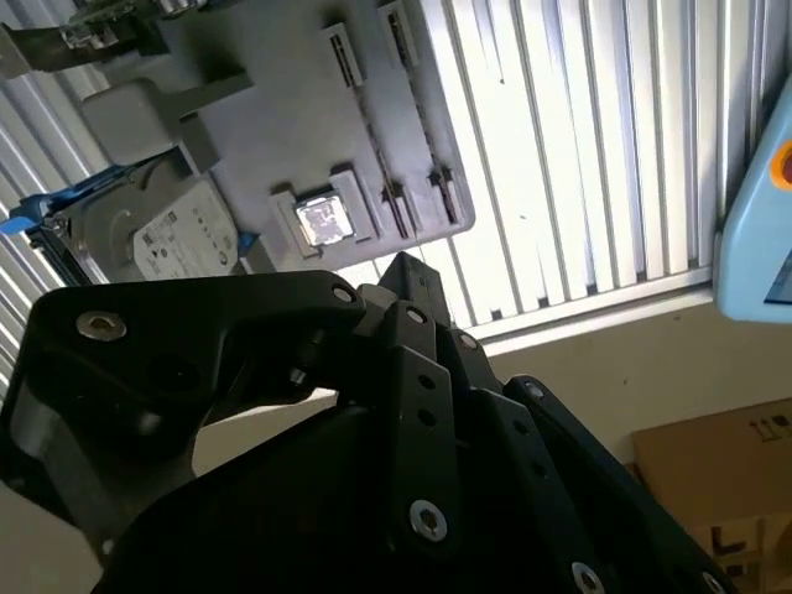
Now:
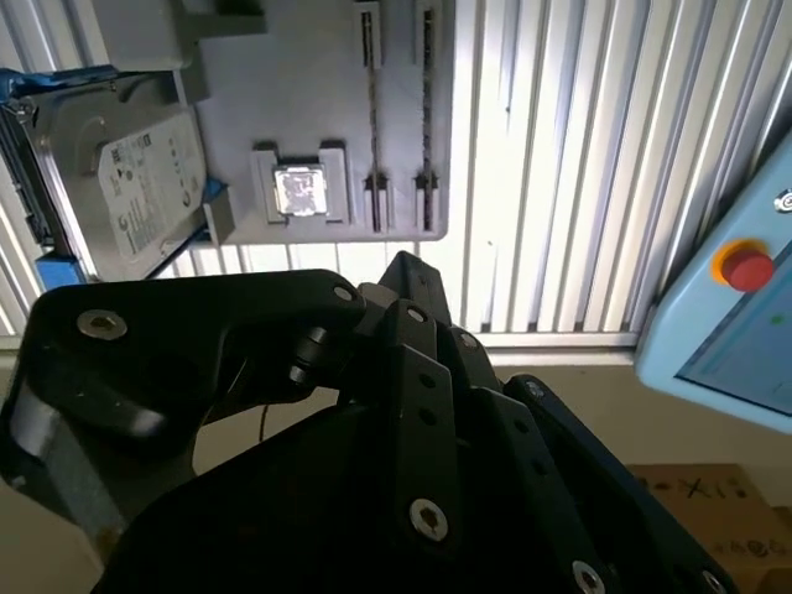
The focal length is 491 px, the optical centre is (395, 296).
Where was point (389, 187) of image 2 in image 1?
[406, 192]
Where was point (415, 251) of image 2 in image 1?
[448, 247]
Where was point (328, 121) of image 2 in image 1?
[331, 148]
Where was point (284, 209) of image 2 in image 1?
[314, 242]
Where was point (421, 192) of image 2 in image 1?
[436, 188]
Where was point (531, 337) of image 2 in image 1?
[594, 299]
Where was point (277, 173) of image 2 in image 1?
[298, 210]
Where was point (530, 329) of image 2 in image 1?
[590, 292]
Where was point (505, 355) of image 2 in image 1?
[572, 324]
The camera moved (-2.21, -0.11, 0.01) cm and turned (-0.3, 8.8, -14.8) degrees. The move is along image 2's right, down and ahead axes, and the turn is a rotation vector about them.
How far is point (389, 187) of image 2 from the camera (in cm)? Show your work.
Match in image 1: (406, 192)
Lens distortion: small
Corrected for the turn = (406, 192) rotated by (0.3, -8.8, 14.8) degrees = (358, 185)
Shift in x = 358 - 389 = -31 px
Pixels from centre = 358 - 395 = -37 px
Depth = (focal length · move right - pixels from centre · move ahead) / shift = (491 · (-2.21) - (-37) · 0.01) / (-31) = (-1085.11 - (-0.37)) / (-31) = -1084.74 / (-31) = 35.0 cm
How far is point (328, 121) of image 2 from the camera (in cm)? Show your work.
Match in image 1: (331, 148)
Lens distortion: small
Corrected for the turn = (331, 148) rotated by (0.3, -8.8, 14.8) degrees = (295, 120)
Shift in x = 295 - 328 = -33 px
Pixels from centre = 295 - 395 = -100 px
Depth = (focal length · move right - pixels from centre · move ahead) / shift = (491 · (-2.21) - (-100) · 0.01) / (-33) = (-1085.11 - (-1)) / (-33) = -1084.11 / (-33) = 32.9 cm
